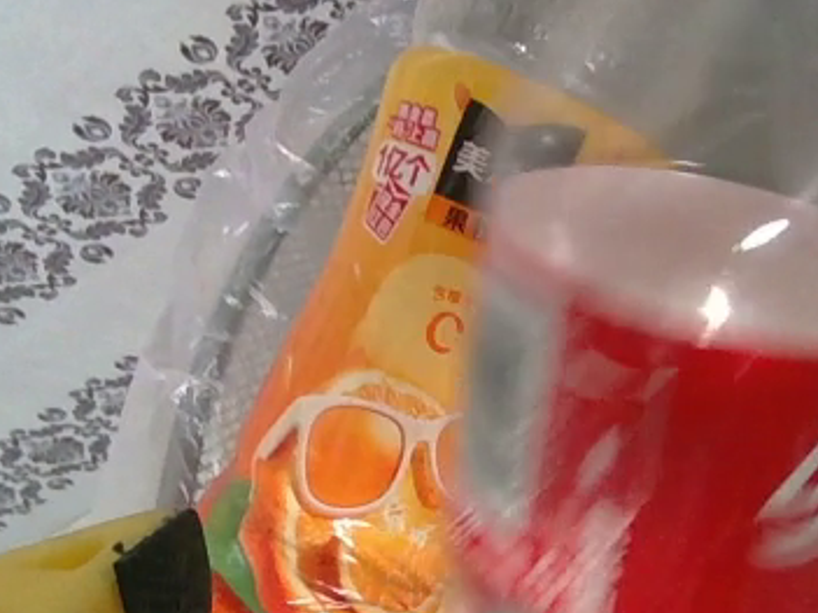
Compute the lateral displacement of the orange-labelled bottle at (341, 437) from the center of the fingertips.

1.3 inches left

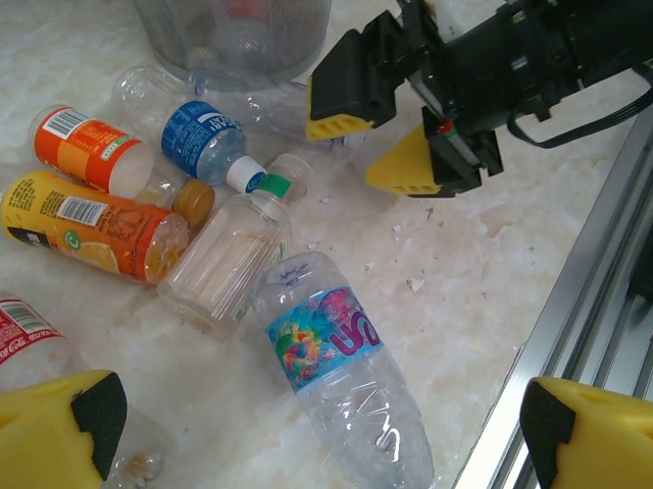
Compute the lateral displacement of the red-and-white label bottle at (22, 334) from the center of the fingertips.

7.6 inches left

